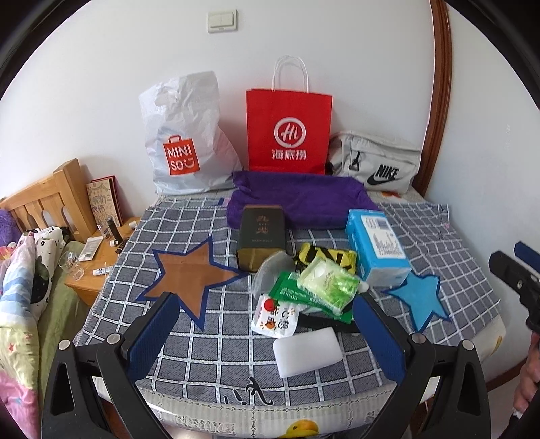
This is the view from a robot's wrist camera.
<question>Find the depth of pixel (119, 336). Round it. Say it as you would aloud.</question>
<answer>Six centimetres</answer>
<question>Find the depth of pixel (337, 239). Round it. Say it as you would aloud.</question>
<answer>Forty-two centimetres</answer>
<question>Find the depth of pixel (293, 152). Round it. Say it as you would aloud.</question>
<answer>Fifty-four centimetres</answer>
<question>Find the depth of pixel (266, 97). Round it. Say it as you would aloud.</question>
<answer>Forty-four centimetres</answer>
